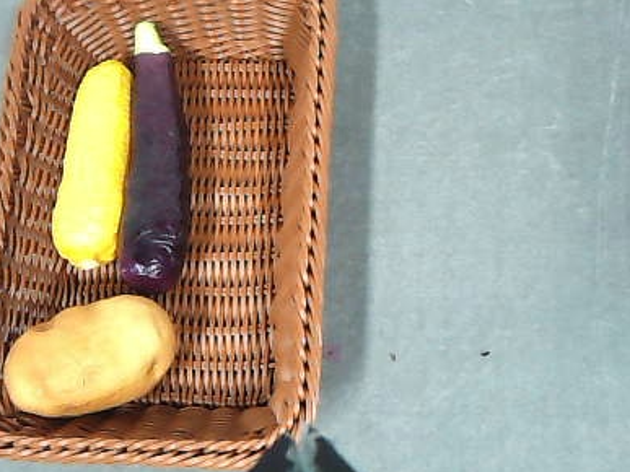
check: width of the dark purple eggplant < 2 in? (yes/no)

yes

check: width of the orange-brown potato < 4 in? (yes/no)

yes

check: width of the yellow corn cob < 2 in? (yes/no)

yes

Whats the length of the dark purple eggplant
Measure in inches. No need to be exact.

6 in

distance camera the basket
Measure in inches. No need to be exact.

16 in

